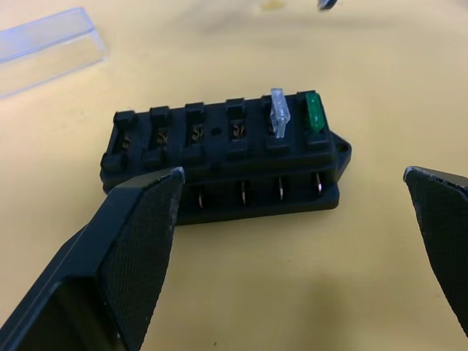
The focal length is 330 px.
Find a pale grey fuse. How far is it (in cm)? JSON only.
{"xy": [277, 111], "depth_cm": 12.2}
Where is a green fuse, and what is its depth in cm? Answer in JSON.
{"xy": [314, 111], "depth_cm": 12.7}
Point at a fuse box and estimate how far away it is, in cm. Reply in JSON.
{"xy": [224, 156], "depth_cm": 12.3}
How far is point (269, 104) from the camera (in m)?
0.133
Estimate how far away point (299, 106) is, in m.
0.135
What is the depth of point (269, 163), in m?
0.122
